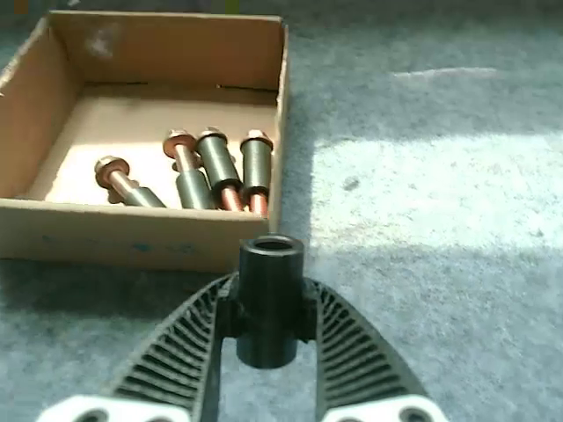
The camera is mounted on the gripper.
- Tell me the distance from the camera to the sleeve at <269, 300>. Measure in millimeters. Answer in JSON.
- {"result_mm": 106}
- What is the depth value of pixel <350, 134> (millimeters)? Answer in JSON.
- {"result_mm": 268}
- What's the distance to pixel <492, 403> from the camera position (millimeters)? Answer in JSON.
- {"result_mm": 172}
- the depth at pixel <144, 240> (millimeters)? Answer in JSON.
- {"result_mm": 185}
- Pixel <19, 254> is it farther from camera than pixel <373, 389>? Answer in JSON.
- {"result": true}
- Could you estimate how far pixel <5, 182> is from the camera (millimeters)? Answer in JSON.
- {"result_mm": 222}
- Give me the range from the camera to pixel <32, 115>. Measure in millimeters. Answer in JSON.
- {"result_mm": 242}
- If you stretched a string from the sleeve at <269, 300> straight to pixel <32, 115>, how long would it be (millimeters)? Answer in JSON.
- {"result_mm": 220}
